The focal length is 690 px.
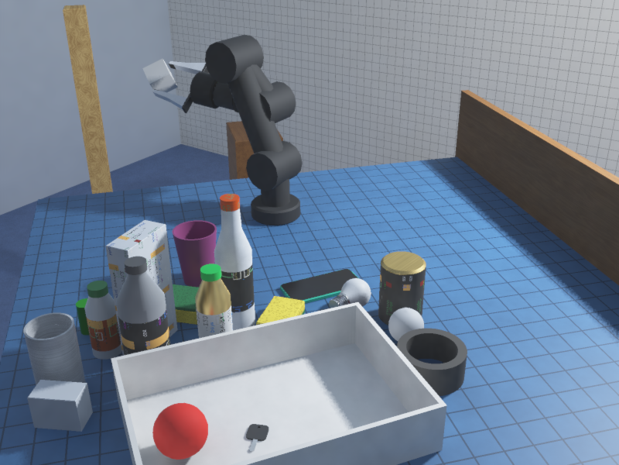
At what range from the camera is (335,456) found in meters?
0.84

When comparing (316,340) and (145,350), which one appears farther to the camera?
(316,340)

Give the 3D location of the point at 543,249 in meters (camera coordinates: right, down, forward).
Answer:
(0.472, 0.034, 1.400)

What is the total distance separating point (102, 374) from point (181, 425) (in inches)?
9.79

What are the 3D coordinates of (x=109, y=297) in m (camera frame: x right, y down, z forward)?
(-0.306, 0.100, 1.060)

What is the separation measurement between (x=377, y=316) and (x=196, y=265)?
0.34 metres

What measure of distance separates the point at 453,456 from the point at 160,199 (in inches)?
38.51

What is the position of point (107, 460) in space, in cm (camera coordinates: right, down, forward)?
(-26.0, 29.4, 89.6)

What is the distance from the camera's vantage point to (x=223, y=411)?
972 mm

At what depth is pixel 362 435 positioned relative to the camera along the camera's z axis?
33.07 inches

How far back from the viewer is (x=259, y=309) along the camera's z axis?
3.968 feet

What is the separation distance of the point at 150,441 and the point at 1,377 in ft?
0.94

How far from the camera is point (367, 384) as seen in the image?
3.355 ft

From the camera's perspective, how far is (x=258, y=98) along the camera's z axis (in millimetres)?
1437

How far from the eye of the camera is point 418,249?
4.595 ft

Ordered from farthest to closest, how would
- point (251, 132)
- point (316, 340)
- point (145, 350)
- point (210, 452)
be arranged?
point (251, 132) → point (316, 340) → point (145, 350) → point (210, 452)

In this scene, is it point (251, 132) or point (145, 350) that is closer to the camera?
point (145, 350)

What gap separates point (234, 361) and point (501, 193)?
88.3 centimetres

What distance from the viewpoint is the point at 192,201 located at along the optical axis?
162.2 centimetres

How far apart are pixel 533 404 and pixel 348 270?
442 millimetres

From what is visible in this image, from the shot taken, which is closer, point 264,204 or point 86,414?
point 86,414

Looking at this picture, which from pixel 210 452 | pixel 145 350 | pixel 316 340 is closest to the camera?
pixel 210 452

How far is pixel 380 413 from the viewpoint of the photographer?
96.8 centimetres
